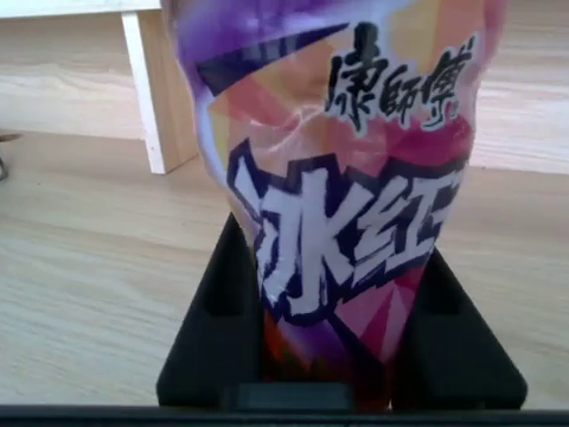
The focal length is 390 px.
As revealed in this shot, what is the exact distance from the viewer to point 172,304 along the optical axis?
207mm

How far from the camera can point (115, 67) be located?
46.8 centimetres

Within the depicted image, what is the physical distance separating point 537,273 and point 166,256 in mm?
218

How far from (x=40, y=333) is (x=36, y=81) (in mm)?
473

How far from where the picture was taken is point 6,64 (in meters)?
0.547

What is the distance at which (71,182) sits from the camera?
387 millimetres

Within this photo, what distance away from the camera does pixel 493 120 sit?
1.044ft

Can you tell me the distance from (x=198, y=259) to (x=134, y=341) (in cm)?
7.1

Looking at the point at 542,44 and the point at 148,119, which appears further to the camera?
the point at 148,119

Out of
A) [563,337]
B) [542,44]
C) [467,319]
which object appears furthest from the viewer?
[542,44]

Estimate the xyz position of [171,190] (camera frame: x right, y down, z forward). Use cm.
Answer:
(-9.9, -2.0, 34.5)

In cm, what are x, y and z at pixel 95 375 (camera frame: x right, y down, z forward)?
(-8.1, 6.9, 16.8)

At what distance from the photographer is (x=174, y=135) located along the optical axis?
1.318 feet

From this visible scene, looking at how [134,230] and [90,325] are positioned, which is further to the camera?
[134,230]

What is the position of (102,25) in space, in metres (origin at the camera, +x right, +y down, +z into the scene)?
(-0.207, -0.214, 0.448)

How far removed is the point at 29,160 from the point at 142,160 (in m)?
0.149

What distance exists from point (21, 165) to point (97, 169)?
109 mm

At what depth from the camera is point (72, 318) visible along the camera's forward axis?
0.203 metres

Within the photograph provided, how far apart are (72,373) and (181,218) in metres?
0.143

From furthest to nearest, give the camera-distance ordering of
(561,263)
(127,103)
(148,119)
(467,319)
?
(127,103) → (148,119) → (561,263) → (467,319)

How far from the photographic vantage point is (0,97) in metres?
0.581

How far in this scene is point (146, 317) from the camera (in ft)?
0.656

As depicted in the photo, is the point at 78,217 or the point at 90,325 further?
the point at 78,217
